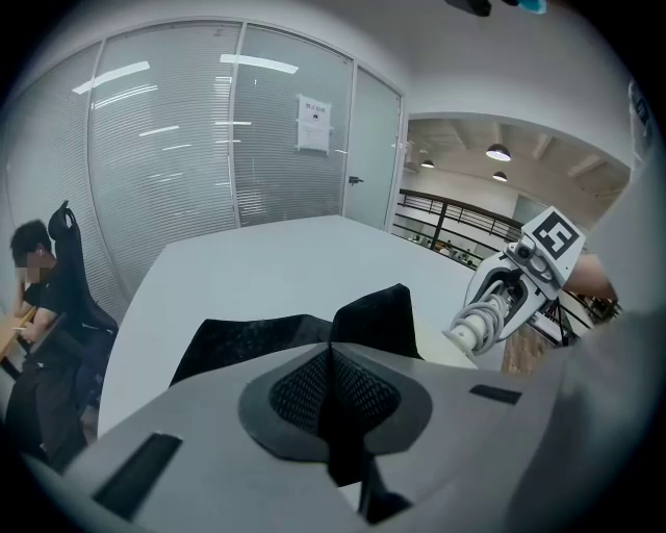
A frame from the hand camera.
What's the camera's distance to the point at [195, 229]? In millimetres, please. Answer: In camera coordinates, the point at [195, 229] has a depth of 882 millimetres.
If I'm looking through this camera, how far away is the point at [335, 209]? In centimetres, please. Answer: Along the camera's viewing axis, the point at [335, 209] is 155.1 centimetres out.
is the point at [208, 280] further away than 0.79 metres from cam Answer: no
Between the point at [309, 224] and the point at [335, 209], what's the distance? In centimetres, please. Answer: The estimated distance from the point at [335, 209] to the point at [309, 224] is 87.5 centimetres.
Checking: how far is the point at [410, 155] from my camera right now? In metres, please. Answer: In camera coordinates, the point at [410, 155] has a depth of 3.810 metres.
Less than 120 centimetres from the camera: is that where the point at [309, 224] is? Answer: yes
